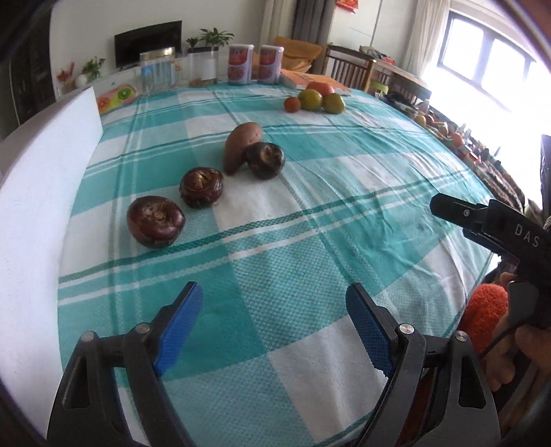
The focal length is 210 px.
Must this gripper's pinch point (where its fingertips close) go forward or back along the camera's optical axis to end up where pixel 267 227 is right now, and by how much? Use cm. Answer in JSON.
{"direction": "forward", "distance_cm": 4.8}

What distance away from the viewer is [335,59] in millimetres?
1711

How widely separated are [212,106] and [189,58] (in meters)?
0.222

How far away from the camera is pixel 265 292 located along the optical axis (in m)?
0.141

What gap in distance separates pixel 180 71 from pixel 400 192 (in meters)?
0.557

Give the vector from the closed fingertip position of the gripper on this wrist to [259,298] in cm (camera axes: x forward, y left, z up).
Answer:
(0.8, 0.9, -1.3)

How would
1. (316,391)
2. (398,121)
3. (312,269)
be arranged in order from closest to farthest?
(316,391) < (312,269) < (398,121)

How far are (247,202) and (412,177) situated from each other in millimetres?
265

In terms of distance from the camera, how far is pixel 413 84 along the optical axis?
2023 mm

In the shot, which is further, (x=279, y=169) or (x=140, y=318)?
(x=279, y=169)

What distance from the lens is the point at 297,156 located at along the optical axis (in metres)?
0.256

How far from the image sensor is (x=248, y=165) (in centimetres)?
21.2

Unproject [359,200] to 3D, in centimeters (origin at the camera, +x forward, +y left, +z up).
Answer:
(21.7, -9.5, 3.0)

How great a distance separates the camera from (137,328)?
0.067 m

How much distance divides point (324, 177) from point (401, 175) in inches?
5.84

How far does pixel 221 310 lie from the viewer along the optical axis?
13.0 cm

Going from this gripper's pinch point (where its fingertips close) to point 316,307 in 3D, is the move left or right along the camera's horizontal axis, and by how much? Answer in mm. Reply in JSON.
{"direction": "right", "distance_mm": 30}

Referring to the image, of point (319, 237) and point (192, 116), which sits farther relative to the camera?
point (192, 116)

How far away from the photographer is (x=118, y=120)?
30.3 cm

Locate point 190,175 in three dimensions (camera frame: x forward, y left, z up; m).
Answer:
(0.180, 0.075, 0.048)

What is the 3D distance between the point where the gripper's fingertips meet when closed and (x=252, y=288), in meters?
0.019

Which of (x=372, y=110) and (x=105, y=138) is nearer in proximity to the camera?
(x=105, y=138)

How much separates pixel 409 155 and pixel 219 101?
392 mm

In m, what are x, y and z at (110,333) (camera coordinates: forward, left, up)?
(0.102, 0.113, -0.074)

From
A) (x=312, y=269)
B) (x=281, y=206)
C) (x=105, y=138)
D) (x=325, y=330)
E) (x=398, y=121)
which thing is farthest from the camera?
(x=398, y=121)

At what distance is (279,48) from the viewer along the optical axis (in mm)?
421

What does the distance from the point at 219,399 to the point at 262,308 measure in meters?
0.068
